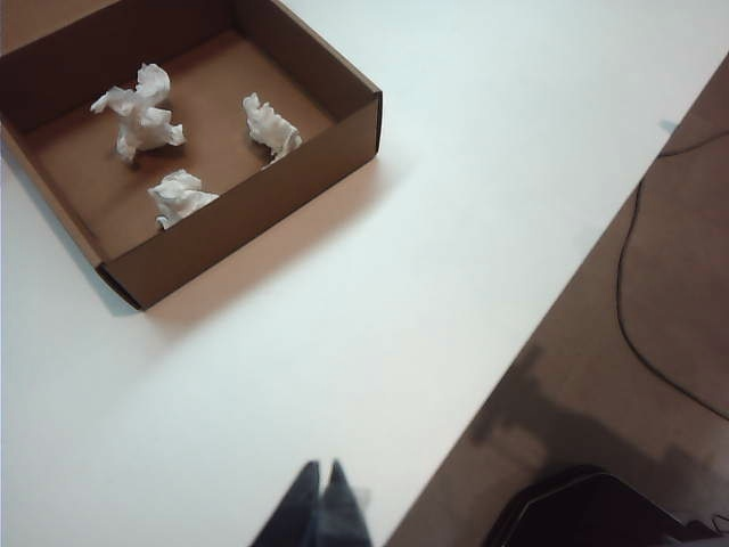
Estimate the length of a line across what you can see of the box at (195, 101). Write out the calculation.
Real size ≈ 20.2 cm
Opposite edges: (48, 201), (306, 26)
Size in pixels = √((306 - 48)² + (201 - 26)²) = 312 px
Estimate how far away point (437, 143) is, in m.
0.40
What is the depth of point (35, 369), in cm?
31.5
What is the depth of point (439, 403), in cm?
31.4
